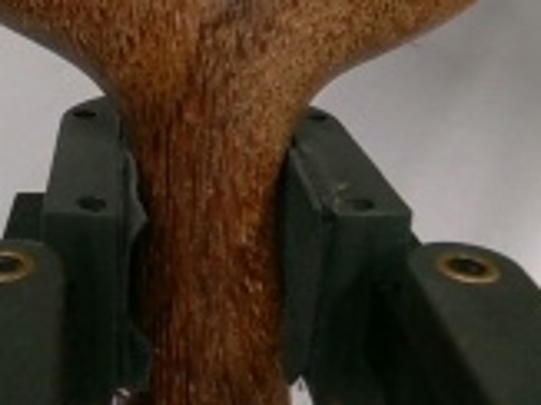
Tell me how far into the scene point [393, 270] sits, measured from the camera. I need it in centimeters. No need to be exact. 8 cm
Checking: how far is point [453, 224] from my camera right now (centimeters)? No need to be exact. 21 cm
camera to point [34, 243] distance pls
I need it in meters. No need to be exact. 0.07 m
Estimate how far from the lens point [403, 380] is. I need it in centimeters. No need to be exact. 8 cm
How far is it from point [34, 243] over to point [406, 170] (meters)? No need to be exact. 0.15 m
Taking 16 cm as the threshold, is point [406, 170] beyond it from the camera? yes
